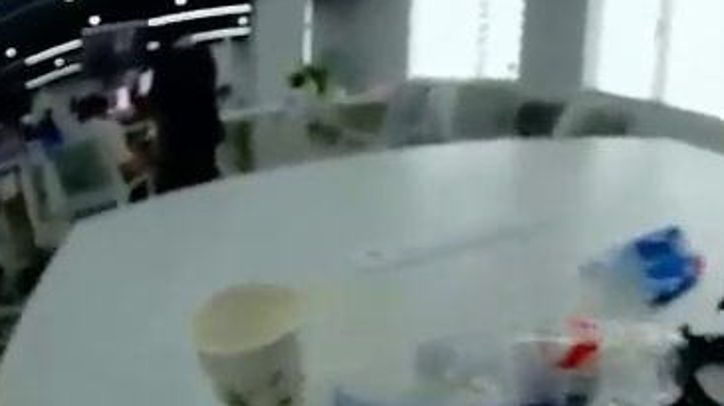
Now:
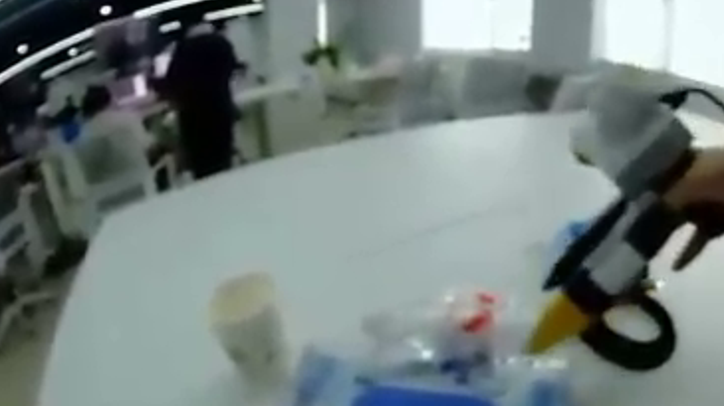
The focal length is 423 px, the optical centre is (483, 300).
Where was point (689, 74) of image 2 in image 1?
[683, 104]
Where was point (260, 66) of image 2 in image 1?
[244, 88]
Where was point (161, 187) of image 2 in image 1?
[138, 198]
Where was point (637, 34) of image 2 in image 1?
[630, 65]
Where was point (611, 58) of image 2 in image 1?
[602, 88]
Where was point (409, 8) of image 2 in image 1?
[397, 36]
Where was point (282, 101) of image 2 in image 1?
[267, 123]
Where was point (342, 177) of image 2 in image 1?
[345, 190]
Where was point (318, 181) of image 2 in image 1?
[318, 193]
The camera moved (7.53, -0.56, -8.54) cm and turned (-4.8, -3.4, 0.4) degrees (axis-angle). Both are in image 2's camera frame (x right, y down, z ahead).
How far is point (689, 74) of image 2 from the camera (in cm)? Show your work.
Same point in image 1: (683, 104)
Lens distortion: too large to triangulate
Estimated depth ≈ 208.2 cm
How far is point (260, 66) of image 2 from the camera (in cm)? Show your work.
Same point in image 1: (244, 88)
Lens distortion: too large to triangulate
Estimated depth ≈ 457.6 cm
